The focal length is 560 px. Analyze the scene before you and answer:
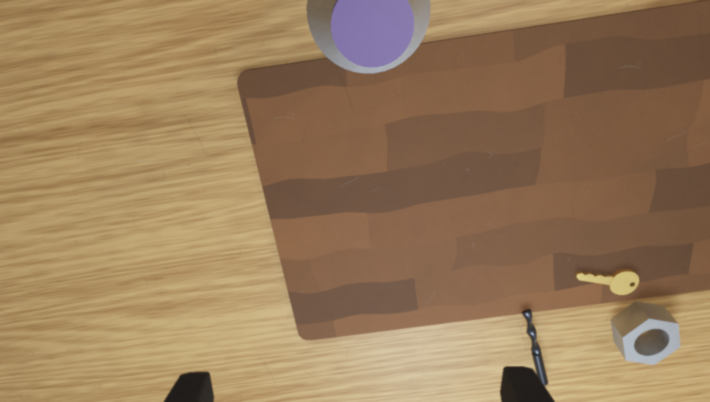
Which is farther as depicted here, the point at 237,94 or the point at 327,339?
the point at 327,339

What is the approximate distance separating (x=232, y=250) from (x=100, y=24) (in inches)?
6.27

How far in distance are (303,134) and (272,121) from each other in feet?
0.066

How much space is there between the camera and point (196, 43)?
0.315 metres

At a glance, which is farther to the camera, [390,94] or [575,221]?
[575,221]

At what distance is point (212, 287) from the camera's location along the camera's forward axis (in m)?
0.390

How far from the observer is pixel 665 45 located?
0.317 m

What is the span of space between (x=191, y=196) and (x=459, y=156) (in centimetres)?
17.3

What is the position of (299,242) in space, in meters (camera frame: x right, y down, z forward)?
(-0.037, 0.028, 0.372)

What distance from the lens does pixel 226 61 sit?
0.319m

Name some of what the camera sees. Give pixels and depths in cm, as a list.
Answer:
- nut (650,341): 40.8 cm
- key (614,280): 38.6 cm
- bottle (367,31): 20.0 cm

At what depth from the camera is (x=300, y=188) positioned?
1.161ft

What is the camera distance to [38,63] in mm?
318

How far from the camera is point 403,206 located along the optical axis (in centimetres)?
36.1

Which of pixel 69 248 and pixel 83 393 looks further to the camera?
pixel 83 393

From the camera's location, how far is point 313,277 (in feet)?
1.262

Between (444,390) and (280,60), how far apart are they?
0.282 meters

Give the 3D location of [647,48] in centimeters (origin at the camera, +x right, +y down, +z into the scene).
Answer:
(16.8, -8.7, 31.8)
